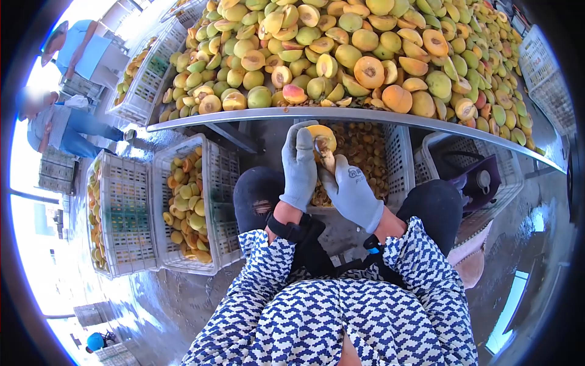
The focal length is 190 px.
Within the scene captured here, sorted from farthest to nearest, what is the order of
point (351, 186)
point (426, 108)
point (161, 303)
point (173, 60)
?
point (161, 303) > point (173, 60) > point (426, 108) > point (351, 186)

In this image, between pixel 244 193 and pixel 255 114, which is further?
pixel 255 114

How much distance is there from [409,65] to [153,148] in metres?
1.443

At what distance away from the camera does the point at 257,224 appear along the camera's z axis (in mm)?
357

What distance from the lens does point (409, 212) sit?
0.310m

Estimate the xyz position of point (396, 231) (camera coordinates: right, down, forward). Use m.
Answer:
(0.150, 0.076, 0.248)

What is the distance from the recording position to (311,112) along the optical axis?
0.362m

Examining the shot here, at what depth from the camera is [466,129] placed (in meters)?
0.296

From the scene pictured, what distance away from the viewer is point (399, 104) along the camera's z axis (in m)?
0.310

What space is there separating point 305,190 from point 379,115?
0.703 ft

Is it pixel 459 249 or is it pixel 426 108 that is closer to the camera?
pixel 426 108

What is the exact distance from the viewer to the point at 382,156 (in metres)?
0.699

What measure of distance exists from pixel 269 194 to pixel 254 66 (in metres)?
0.330

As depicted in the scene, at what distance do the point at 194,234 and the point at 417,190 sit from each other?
0.783 metres

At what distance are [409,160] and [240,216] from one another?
1.514 ft

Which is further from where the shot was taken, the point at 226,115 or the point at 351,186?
the point at 226,115

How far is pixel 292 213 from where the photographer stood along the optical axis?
29.3cm

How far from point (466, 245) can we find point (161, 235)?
113.5 centimetres

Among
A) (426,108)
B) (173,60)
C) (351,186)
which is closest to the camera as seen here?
(351,186)

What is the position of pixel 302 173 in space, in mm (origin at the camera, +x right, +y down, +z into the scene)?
(8, -10, 279)

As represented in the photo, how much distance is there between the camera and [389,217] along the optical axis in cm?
26.0

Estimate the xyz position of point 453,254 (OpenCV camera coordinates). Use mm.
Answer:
(493, 234, 399)

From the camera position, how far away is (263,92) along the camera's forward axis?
39.8cm
